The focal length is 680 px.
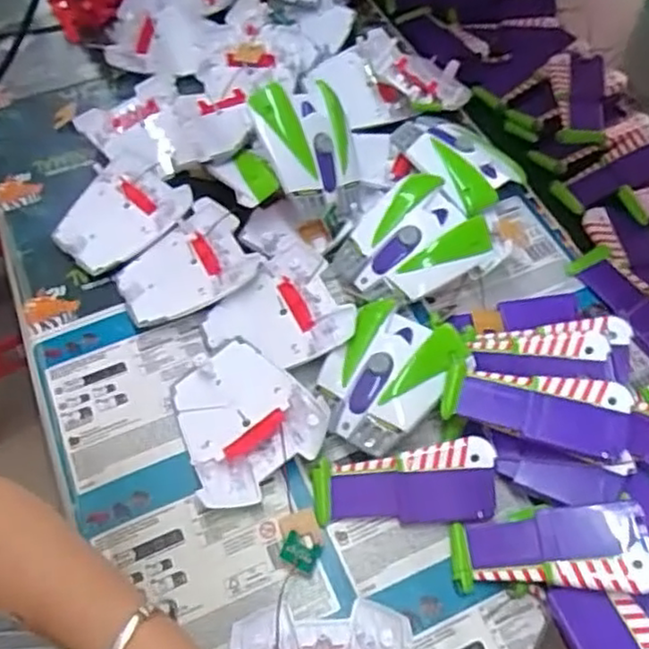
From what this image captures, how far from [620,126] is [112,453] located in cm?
53.5

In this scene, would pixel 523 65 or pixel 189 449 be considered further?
pixel 523 65

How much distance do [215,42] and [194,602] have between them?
19.68 inches

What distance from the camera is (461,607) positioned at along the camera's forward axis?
0.43m

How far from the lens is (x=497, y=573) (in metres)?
0.42

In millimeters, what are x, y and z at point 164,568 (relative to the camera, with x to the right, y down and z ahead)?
(-104, 159, 440)

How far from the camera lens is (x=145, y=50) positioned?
68.1 cm

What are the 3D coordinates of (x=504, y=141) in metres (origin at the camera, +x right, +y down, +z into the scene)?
(0.173, -0.176, 0.652)

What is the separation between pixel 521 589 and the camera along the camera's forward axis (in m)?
0.43

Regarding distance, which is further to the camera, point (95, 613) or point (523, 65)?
point (523, 65)

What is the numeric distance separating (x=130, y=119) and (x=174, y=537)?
1.274 feet

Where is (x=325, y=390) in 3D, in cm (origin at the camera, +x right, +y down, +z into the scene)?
(0.1, 4.7, 48.8)

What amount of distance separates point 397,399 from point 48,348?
10.80 inches

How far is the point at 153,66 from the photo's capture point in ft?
2.22

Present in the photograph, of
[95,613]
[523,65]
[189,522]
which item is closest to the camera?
[95,613]

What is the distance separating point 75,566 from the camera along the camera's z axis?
1.221 feet

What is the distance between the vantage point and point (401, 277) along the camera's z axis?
526mm

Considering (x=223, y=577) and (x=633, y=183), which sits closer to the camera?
(x=223, y=577)

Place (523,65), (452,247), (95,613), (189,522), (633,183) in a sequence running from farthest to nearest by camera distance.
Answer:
1. (523,65)
2. (633,183)
3. (452,247)
4. (189,522)
5. (95,613)

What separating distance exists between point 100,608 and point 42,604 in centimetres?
2.9

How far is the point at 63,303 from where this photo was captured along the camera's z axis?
55.1 cm

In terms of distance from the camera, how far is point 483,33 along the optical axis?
72.0 centimetres

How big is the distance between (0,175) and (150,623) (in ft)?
1.52
